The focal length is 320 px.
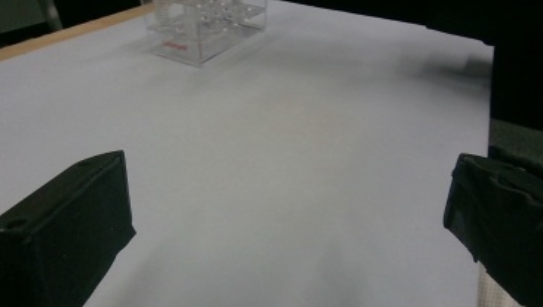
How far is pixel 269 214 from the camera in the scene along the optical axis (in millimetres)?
211

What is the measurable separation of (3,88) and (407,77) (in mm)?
434

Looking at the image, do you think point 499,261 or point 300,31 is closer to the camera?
point 499,261

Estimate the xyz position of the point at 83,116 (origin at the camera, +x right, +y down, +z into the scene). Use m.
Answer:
(-0.171, -0.034, 0.285)

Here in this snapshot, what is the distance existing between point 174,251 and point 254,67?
0.831 ft

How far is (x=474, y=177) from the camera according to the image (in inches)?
3.21

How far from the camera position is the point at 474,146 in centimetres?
27.8

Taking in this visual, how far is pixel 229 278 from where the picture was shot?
175mm

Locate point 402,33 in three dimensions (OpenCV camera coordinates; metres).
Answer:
(0.196, -0.180, 0.490)

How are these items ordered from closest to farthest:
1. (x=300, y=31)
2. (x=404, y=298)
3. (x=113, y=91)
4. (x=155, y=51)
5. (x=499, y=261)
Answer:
(x=499, y=261) → (x=404, y=298) → (x=113, y=91) → (x=155, y=51) → (x=300, y=31)

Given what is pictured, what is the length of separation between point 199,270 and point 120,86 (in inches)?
9.25

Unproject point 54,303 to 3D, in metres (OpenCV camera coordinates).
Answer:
(-0.042, 0.029, 0.059)

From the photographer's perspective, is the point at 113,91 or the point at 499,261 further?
the point at 113,91

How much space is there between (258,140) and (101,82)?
193mm

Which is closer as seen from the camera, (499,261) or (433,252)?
(499,261)

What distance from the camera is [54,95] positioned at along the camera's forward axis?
310 millimetres

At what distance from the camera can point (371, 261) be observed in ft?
0.61

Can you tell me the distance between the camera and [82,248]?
6.7cm

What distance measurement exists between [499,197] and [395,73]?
33.8 cm

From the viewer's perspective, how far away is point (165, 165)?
0.24m

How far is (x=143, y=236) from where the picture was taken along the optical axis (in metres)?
0.19

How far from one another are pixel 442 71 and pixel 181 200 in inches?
13.48

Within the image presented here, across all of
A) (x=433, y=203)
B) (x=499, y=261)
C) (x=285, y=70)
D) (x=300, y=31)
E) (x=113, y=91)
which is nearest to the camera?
(x=499, y=261)
